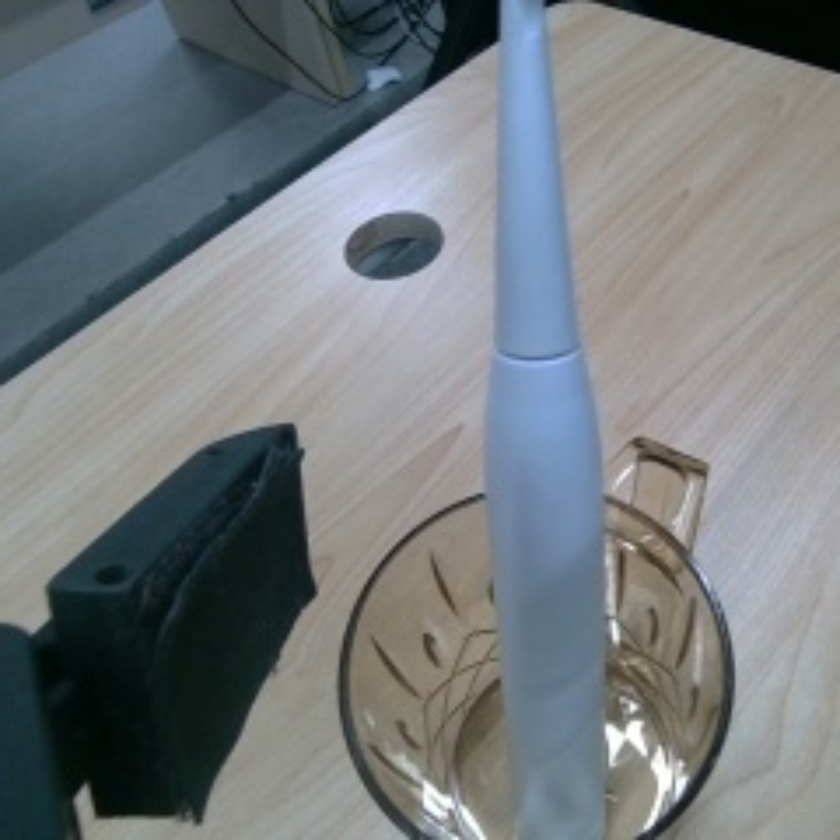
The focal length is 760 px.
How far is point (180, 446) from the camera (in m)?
0.31
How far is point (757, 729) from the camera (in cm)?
22.9
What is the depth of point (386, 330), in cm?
34.1
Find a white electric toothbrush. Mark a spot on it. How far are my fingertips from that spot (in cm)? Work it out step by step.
Where the fingertips would meet: at (590, 470), depth ~ 11.4 cm
White electric toothbrush: at (540, 474), depth ~ 13.9 cm
Ahead = object depth - fingertip depth = 13.9 - 11.4 = 2.5 cm
Right of the fingertips ~ -0.7 cm
Down from the fingertips ~ 0.2 cm
Straight-line distance = sqrt(ahead**2 + right**2 + down**2) = sqrt(2.5**2 + (-0.7)**2 + 0.2**2) = 2.6 cm
